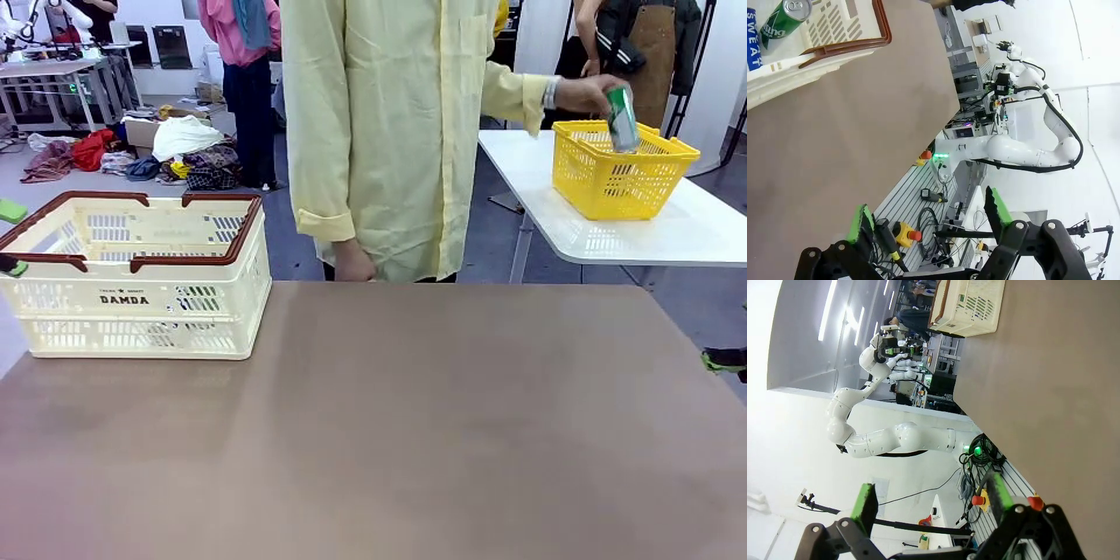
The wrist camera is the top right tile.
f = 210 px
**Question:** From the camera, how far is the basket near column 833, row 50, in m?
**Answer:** about 0.196 m

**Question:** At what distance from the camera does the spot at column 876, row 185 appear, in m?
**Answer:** about 0.525 m

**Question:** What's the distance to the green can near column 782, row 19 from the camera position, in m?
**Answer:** about 0.198 m

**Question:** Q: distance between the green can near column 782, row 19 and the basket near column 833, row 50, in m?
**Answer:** about 0.122 m

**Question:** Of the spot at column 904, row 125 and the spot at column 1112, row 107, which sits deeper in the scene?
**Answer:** the spot at column 1112, row 107

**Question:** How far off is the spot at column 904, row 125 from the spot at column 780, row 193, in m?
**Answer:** about 0.429 m

